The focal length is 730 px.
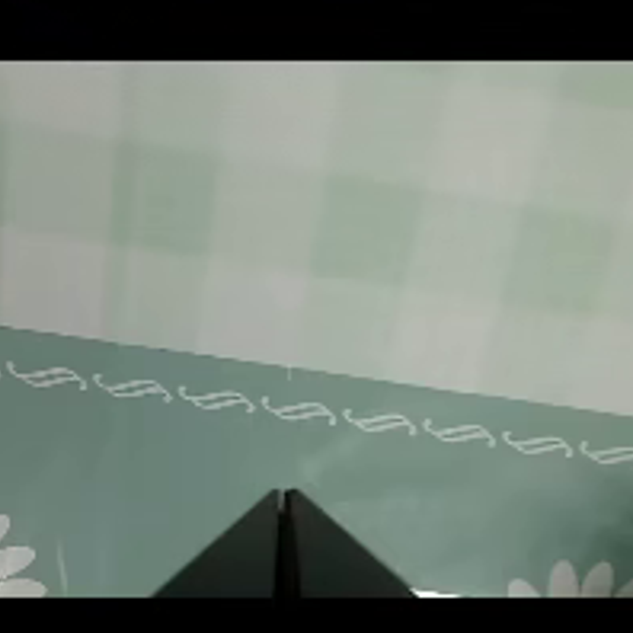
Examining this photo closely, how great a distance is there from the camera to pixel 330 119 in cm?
29.3

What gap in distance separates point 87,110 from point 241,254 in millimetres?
80

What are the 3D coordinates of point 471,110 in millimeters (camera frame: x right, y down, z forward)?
(60, -80, 297)

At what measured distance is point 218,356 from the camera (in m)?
0.31

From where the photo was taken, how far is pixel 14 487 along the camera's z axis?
1.057 ft

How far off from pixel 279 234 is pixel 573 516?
0.634 ft

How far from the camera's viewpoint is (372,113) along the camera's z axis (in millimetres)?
294

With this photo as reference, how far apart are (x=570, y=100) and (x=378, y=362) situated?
12.8 centimetres

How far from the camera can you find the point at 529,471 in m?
0.34

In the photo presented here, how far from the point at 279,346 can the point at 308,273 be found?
0.112ft

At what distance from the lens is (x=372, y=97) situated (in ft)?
0.96

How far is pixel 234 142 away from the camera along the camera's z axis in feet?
0.96

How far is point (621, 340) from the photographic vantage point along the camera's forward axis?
33.0cm

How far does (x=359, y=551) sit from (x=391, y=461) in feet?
0.62

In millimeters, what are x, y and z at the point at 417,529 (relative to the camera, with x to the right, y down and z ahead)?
(48, 101, 344)

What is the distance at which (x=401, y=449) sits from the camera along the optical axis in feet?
1.09

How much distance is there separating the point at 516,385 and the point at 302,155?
0.455ft

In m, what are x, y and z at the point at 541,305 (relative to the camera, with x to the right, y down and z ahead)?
(0.097, -0.005, 0.322)
